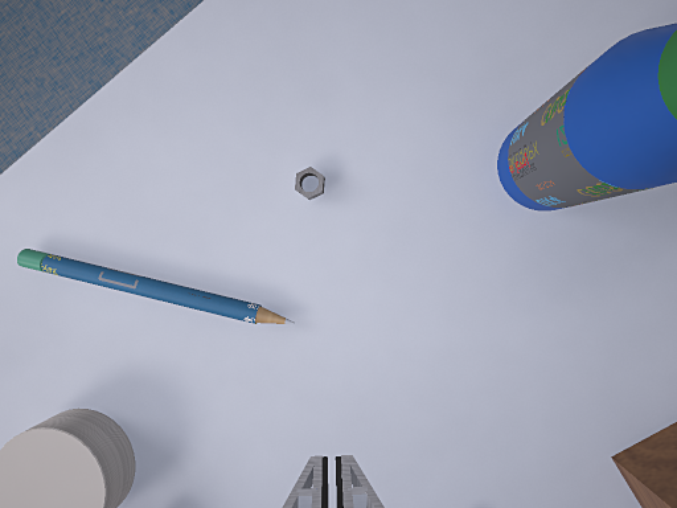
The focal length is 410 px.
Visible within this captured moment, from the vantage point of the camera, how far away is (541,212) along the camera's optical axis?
188 millimetres

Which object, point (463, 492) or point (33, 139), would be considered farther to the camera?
point (33, 139)

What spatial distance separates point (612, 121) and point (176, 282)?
0.605 ft

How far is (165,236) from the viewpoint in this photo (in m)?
0.20

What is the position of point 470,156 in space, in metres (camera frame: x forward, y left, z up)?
(0.191, -0.061, 0.045)

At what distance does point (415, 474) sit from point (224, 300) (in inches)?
4.77

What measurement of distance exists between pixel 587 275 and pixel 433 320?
0.07 m

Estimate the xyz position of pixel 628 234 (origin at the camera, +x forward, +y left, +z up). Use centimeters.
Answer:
(18.6, -13.1, 0.9)

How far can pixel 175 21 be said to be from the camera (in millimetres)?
1020

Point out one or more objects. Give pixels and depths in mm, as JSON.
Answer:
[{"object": "bottle", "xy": [600, 130], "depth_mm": 111}, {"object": "cylinder", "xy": [68, 463], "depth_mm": 180}, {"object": "pen", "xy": [148, 287], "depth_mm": 192}, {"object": "nut", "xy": [303, 176], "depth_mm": 192}]

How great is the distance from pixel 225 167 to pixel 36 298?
4.59 inches

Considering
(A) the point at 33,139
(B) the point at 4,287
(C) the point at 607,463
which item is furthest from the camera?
(A) the point at 33,139

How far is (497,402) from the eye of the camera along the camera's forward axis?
190 millimetres

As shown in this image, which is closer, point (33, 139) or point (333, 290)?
point (333, 290)

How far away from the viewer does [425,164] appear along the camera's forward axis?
19.2cm

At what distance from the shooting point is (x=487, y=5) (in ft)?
0.62

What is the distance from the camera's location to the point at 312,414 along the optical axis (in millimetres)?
196

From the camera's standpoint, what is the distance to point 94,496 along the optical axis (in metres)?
0.18
